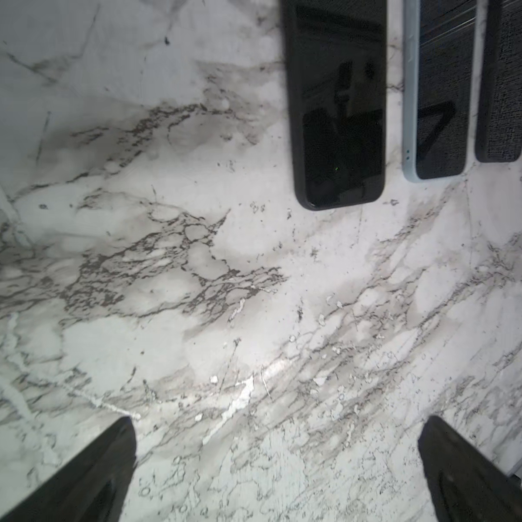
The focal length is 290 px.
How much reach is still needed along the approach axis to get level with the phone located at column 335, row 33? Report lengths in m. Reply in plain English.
The gripper's remaining advance to be level with the phone located at column 335, row 33 is 0.150 m.
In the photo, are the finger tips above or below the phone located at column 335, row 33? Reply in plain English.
In the photo, the finger tips are below the phone located at column 335, row 33.
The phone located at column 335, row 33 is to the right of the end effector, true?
yes
